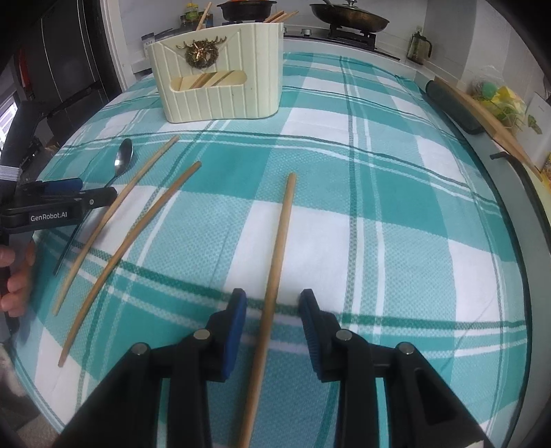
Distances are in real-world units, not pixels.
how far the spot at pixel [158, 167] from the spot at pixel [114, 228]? My estimate is 0.077 m.
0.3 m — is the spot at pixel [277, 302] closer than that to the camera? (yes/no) Yes.
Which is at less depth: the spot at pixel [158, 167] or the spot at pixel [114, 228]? Closer: the spot at pixel [114, 228]
